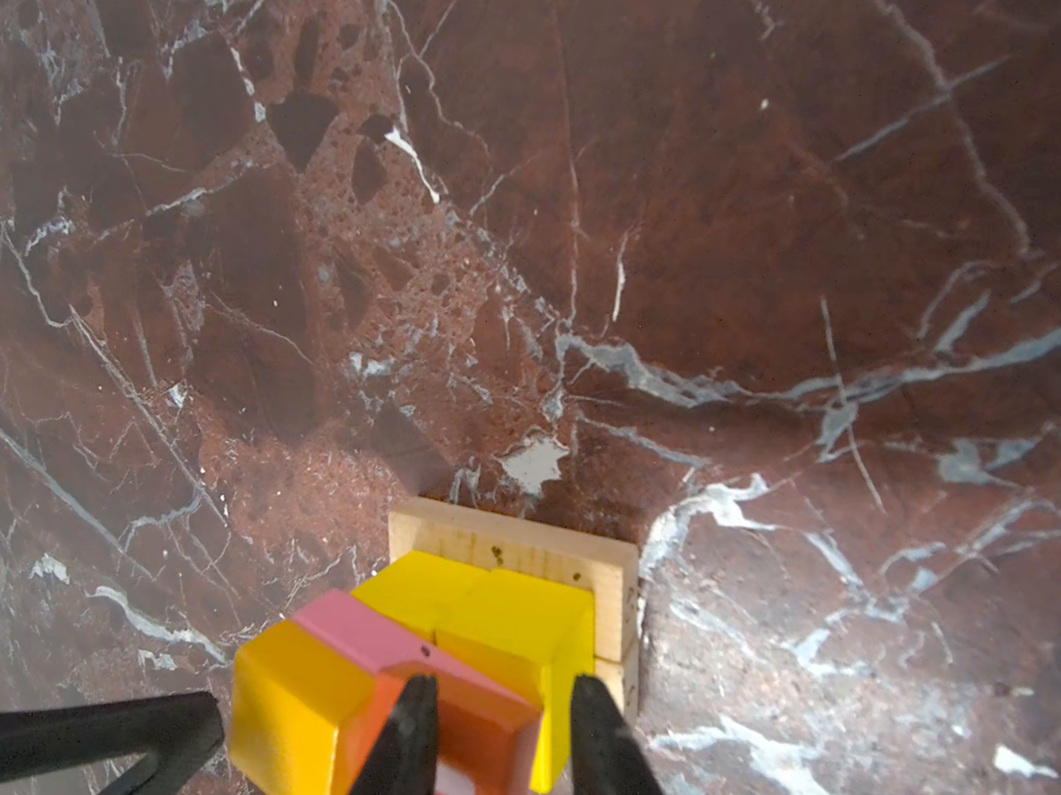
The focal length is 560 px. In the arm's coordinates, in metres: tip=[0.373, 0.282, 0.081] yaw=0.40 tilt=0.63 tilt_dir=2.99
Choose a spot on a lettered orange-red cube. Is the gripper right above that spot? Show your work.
Lettered orange-red cube: pixel (487, 721)
Going straight down, the gripper lands at: (605, 567)
Offset right in the picture ≈ -0.003 m
Offset up in the picture ≈ -0.006 m
Picture right, in the arm's axes = (cos(yaw), sin(yaw)) = (cos(0.40), sin(0.40)) = (0.921, 0.389)
Picture up, in the arm's axes = (-sin(yaw), cos(yaw)) = (-0.389, 0.921)
Move = offset right × picture right + offset up × picture up = -0.003 × (0.921, 0.389) + (-0.006) × (-0.389, 0.921) = (0.000, -0.007) m
Goal = tip + move = (0.373, 0.282) + (0.000, -0.007) = (0.373, 0.275) m
Length of the move = √(0.000² + (-0.007)²) = 0.007 m
Lined up (within 0.02 m)? 0.007 < 0.02, so yes
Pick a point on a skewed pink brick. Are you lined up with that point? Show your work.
Skewed pink brick: pixel (338, 618)
Going straight down, the gripper lands at: (605, 567)
Offset right in the picture ≈ -0.049 m
Offset up in the picture ≈ -0.006 m
Picture right, in the arm's axes = (cos(yaw), sin(yaw)) = (cos(0.40), sin(0.40)) = (0.921, 0.389)
Picture up, in the arm's axes = (-sin(yaw), cos(yaw)) = (-0.389, 0.921)
Move = offset right × picture right + offset up × picture up = -0.049 × (0.921, 0.389) + (-0.006) × (-0.389, 0.921) = (-0.043, -0.025) m
Goal = tip + move = (0.373, 0.282) + (-0.043, -0.025) = (0.330, 0.257) m
Length of the move = √((-0.043)² + (-0.025)²) = 0.050 m
Lined up (within 0.02 m)? 0.050 ≥ 0.02, so no
